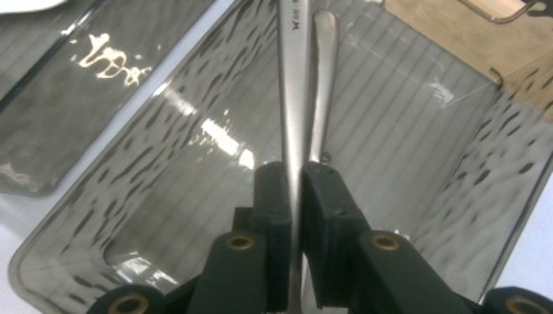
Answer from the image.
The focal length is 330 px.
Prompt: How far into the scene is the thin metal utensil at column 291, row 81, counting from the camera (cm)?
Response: About 8.7 cm from the camera.

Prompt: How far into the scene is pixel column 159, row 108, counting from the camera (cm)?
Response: About 13.9 cm from the camera.

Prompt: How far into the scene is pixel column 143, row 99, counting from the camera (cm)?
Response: About 20.7 cm from the camera.

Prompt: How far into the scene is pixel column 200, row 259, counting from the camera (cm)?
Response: About 19.1 cm from the camera.

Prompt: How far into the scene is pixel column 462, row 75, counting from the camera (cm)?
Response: About 23.7 cm from the camera.

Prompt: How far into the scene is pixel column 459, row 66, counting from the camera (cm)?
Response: About 23.8 cm from the camera.

